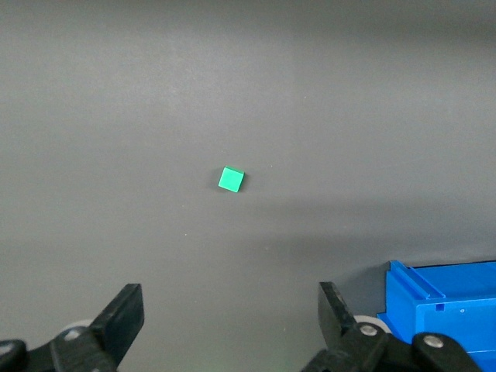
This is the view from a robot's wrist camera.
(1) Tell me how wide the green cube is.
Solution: About 0.037 m
